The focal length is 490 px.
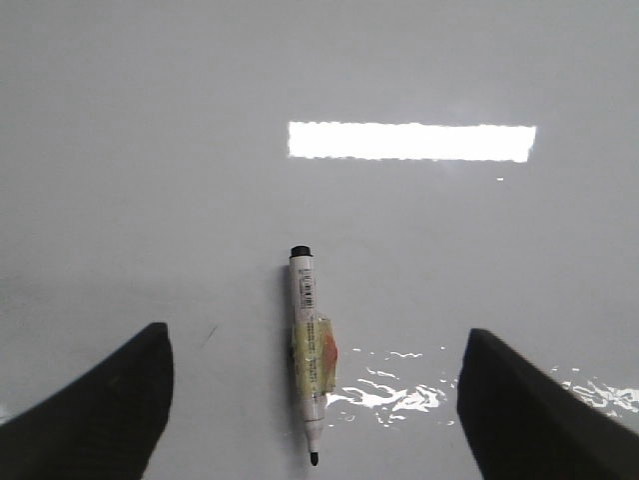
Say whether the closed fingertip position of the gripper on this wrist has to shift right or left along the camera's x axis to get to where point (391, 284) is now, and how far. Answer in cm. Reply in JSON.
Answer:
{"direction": "right", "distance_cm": 5.1}

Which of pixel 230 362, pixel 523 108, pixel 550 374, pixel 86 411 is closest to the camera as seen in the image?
pixel 86 411

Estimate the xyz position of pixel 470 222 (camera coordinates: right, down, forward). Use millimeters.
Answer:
(113, 2, 370)

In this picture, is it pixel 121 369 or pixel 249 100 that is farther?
pixel 249 100

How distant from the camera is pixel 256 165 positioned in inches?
14.16

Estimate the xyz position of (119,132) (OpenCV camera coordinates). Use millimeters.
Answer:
(-143, -62, 352)

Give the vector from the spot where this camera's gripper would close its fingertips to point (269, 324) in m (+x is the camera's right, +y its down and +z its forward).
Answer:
(-0.034, 0.037, 0.214)

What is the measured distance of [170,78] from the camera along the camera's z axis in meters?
0.368

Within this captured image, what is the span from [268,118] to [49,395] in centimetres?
23.1

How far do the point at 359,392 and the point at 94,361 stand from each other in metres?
0.170

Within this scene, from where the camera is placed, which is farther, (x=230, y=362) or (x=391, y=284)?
(x=391, y=284)

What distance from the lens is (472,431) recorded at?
0.353 feet

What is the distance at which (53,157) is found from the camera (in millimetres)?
341

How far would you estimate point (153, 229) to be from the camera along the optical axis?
337mm

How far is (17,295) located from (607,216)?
0.424m

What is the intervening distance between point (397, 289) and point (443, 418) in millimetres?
89

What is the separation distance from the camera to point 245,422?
1.025ft

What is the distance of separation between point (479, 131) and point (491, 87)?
4.1cm

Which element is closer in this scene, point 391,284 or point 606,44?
point 391,284

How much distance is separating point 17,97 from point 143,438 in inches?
13.24

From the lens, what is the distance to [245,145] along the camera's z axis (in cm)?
36.2

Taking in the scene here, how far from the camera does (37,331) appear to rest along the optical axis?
1.018ft

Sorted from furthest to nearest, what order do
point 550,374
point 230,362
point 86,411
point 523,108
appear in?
1. point 523,108
2. point 550,374
3. point 230,362
4. point 86,411

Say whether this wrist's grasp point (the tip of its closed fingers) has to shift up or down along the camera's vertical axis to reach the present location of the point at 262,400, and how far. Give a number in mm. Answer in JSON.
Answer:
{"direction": "down", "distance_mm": 83}

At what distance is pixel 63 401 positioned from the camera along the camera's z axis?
0.263 feet

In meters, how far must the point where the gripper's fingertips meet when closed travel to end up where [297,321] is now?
0.197

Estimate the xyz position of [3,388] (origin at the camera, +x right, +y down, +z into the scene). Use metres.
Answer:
(-0.191, 0.101, 0.299)
